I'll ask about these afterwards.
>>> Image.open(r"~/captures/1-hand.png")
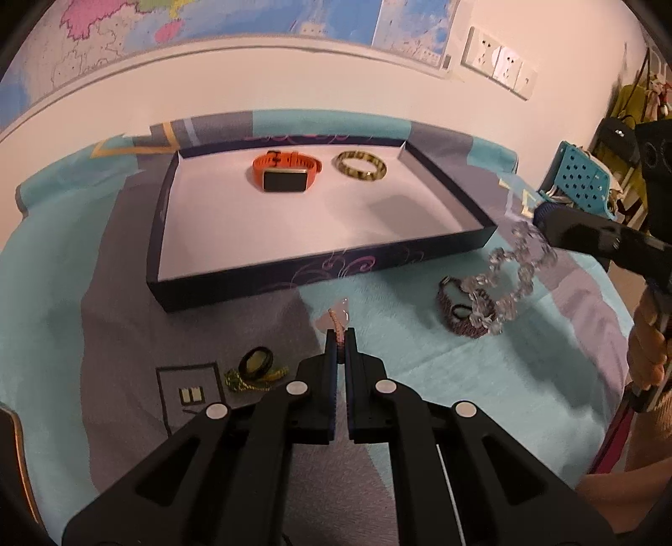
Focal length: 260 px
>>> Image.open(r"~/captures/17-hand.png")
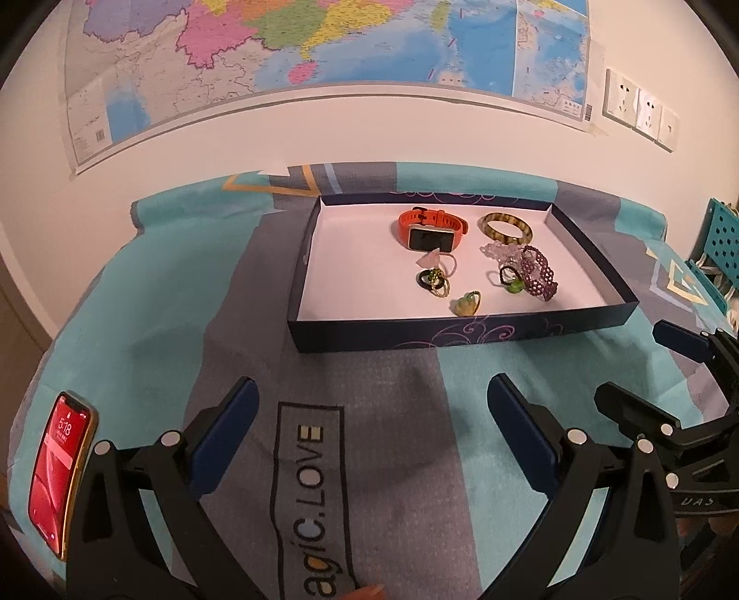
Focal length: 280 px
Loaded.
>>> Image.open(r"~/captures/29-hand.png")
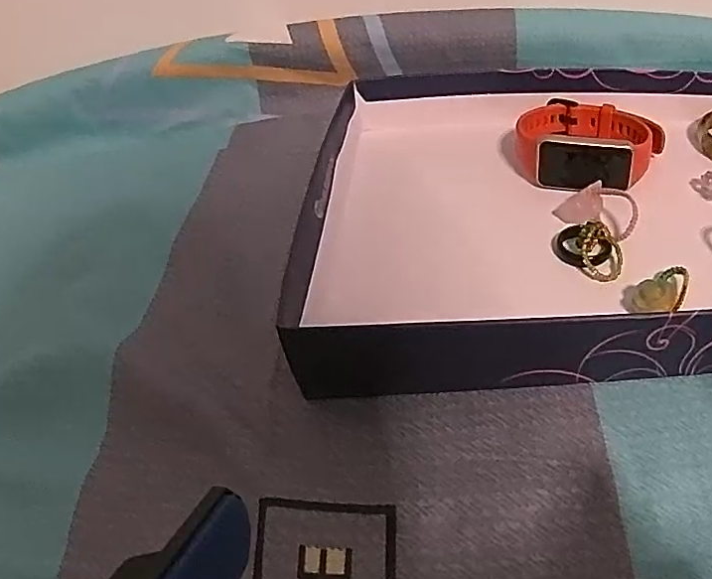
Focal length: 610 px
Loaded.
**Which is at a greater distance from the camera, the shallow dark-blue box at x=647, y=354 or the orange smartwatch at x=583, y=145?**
the orange smartwatch

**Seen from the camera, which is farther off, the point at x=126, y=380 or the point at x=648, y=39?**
the point at x=648, y=39

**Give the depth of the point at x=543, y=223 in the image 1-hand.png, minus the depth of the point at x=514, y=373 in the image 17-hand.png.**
-8.4 centimeters

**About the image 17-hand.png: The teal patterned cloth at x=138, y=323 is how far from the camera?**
19.7 centimeters

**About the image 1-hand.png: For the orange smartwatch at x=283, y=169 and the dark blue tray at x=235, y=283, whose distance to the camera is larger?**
the orange smartwatch

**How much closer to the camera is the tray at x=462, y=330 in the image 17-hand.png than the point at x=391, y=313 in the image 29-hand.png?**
4.3 centimeters

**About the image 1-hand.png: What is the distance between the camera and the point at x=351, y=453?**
11.1 centimeters

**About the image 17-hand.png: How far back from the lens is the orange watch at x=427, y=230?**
24.8 centimeters

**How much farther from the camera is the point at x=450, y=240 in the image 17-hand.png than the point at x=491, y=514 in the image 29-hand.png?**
9.5 centimeters

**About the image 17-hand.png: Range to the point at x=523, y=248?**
25.8 centimeters

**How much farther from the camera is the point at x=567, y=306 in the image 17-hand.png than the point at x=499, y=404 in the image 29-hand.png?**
2.9 centimeters

